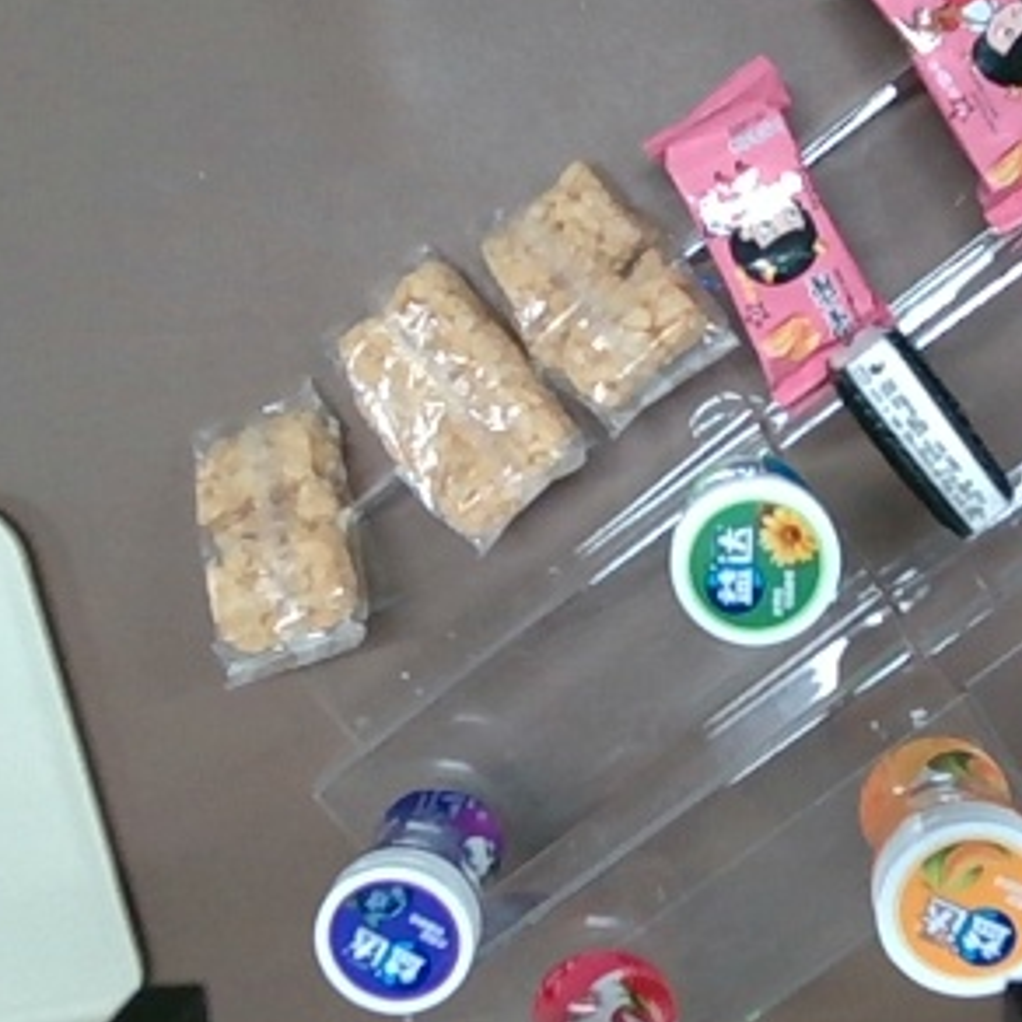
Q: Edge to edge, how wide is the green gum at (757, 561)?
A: Approx. 5.7 cm
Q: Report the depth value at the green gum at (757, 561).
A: Approx. 43.4 cm
